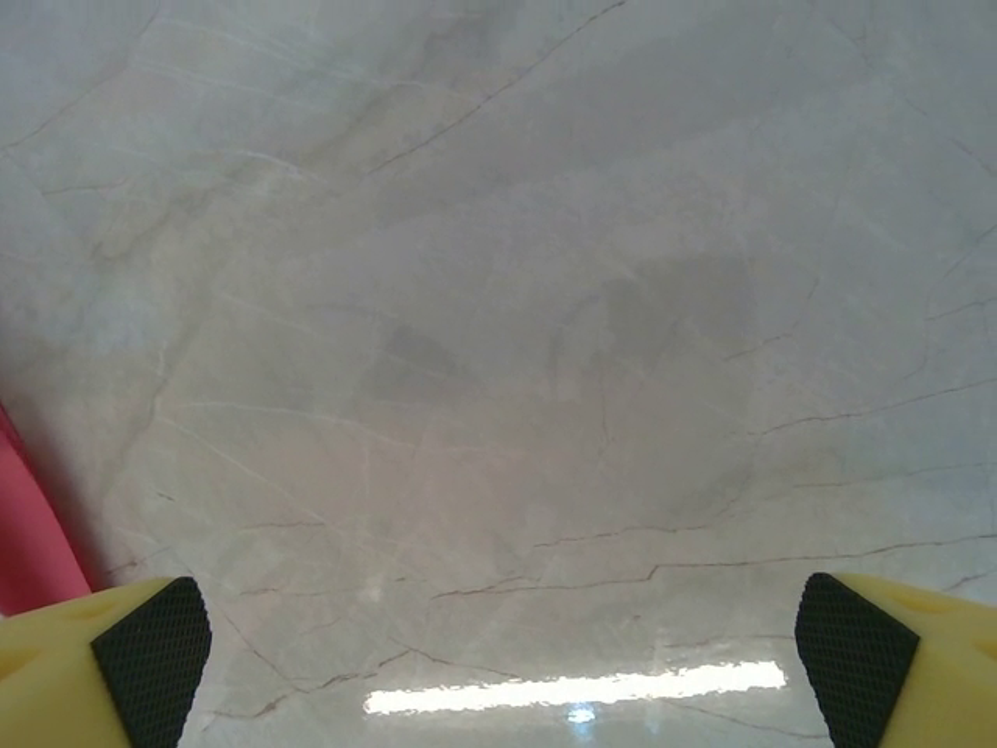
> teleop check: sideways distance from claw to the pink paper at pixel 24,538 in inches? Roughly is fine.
It's 5 inches to the left.
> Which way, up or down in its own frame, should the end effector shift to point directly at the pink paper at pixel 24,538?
It's down in the gripper's frame.
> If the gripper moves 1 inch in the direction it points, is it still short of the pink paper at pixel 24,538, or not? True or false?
true
